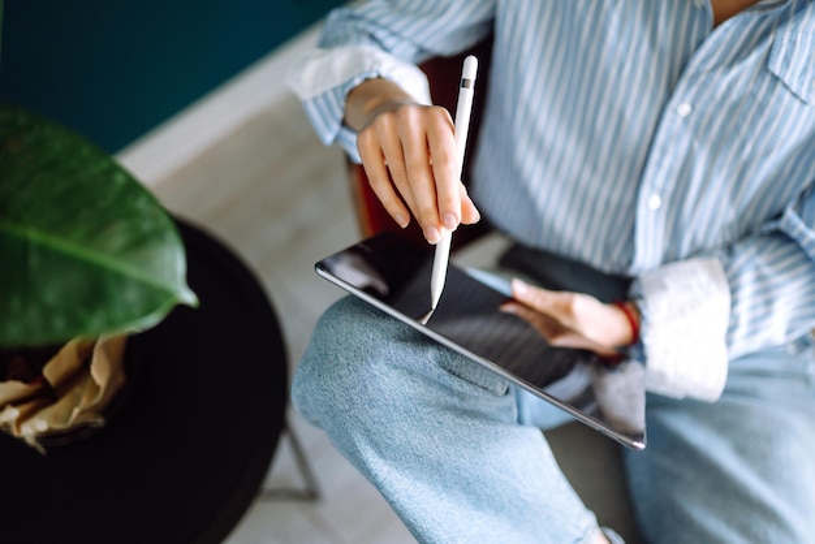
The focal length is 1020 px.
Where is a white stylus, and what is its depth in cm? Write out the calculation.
Location: (461, 146)
Edges: (432, 307), (471, 55)
Apparent span = √((471 - 432)² + (307 - 55)²) = 255 px
Physical span ≈ 15.7 cm
Depth = focal length × physical span / apparent span = 1020 × 15.7 / 255 = 62.8 cm
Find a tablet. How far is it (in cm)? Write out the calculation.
Location: (492, 332)
Edges: (339, 251), (643, 421)
Apparent span = √((643 - 339)² + (421 - 251)²) = 348 px
Physical span ≈ 24.7 cm
Depth = focal length × physical span / apparent span = 1020 × 24.7 / 348 = 72.4 cm
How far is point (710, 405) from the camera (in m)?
0.813
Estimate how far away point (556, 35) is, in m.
0.808
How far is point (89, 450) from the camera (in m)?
0.808
